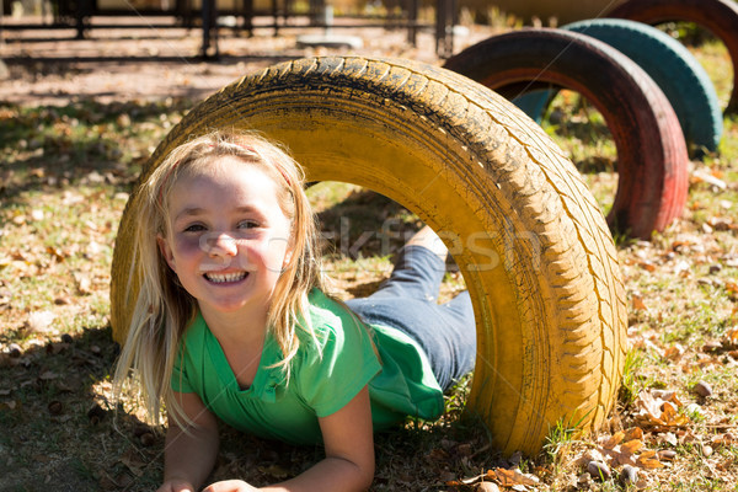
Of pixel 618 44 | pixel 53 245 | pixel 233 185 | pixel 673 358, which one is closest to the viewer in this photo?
pixel 233 185

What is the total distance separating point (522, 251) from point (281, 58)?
7.52 meters

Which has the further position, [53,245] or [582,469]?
[53,245]

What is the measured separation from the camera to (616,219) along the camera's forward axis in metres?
4.61

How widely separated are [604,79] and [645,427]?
8.60 ft

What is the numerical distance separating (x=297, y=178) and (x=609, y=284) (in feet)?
3.69

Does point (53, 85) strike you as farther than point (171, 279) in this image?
Yes

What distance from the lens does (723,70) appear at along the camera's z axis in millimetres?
9336

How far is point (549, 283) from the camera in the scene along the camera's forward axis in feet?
7.57

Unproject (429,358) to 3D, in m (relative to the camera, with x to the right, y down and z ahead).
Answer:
(0.25, 0.47, 2.93)

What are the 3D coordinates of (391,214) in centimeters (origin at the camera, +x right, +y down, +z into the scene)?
(17, -23, 518)

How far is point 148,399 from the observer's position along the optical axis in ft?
8.29

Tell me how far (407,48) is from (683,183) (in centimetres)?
664

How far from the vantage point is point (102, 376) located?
320 cm

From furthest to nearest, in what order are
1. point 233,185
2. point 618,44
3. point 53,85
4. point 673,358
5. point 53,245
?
point 53,85, point 618,44, point 53,245, point 673,358, point 233,185

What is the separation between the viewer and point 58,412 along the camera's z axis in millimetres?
2939

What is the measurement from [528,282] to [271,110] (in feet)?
3.85

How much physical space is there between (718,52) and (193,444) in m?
10.5

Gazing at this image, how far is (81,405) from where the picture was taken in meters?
2.99

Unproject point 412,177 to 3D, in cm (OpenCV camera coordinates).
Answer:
(15, -24, 250)

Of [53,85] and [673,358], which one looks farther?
[53,85]

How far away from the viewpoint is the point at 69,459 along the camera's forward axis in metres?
2.66

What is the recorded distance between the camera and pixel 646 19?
7426mm
